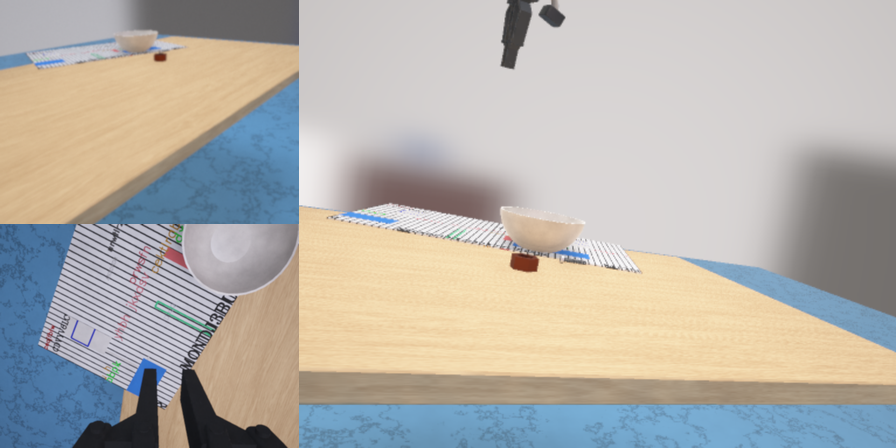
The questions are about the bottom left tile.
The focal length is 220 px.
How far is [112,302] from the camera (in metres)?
0.45

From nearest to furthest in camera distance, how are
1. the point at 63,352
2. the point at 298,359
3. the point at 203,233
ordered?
the point at 203,233
the point at 298,359
the point at 63,352

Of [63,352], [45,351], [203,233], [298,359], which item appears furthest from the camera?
[45,351]

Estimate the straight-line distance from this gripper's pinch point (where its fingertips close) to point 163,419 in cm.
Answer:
44.7

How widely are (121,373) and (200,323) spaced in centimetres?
20.8

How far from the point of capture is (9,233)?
1.11 m

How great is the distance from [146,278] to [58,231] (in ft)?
2.84

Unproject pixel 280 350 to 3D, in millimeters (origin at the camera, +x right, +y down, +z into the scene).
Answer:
(258, 29, 439)

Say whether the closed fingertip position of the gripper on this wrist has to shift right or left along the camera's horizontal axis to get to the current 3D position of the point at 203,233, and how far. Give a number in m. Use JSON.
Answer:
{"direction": "right", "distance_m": 0.082}

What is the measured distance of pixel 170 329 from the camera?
0.45 metres

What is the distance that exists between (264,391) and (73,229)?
1.05 metres

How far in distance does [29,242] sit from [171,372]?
104.7 centimetres

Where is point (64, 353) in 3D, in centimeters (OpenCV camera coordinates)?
(-19.4, 3.9, 50.9)

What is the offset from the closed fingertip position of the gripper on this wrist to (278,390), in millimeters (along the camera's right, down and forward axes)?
(259, 88, 346)

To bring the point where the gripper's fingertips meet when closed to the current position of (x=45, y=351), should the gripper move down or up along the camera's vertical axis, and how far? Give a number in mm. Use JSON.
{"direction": "down", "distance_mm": 64}

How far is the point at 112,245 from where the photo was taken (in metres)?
0.42

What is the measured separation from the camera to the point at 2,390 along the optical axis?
4.723 feet

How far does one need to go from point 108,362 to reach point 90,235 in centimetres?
26.4

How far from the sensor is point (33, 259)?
1131 mm

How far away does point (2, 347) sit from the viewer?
133.0cm

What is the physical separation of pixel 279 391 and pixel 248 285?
24.7 cm

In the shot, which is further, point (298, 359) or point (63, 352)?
point (63, 352)

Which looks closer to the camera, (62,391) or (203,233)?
(203,233)

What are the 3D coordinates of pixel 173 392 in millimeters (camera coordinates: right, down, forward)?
(53, 126, 500)

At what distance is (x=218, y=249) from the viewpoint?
391mm

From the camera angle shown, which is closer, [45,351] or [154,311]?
[154,311]

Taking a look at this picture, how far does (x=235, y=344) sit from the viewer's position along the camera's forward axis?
448 millimetres
